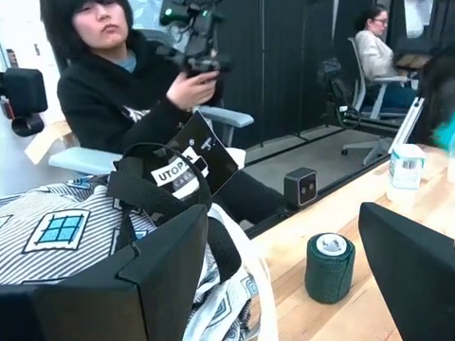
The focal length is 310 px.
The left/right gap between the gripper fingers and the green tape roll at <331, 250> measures 5.4 cm to the right.
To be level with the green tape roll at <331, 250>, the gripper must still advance 14.7 cm.
